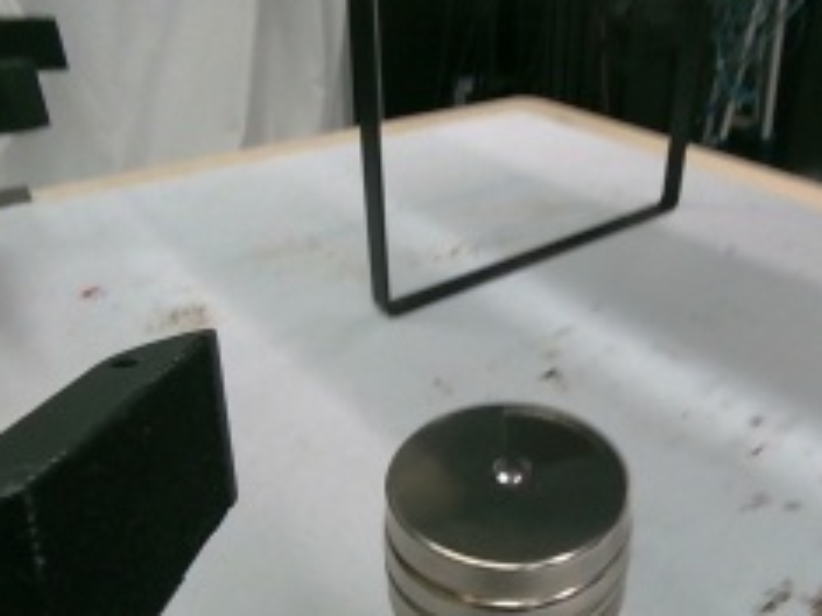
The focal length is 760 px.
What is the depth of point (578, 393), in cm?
28.0
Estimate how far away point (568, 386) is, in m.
0.283
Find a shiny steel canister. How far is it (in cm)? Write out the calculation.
Location: (505, 484)
Edges: (390, 568), (624, 568)
Span in the image = 624 - 390 = 234 px
Real span ≈ 3.7 cm
Depth = focal length × real span / span in the image = 760 × 3.7 / 234 = 12.0 cm
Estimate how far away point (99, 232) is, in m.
0.390
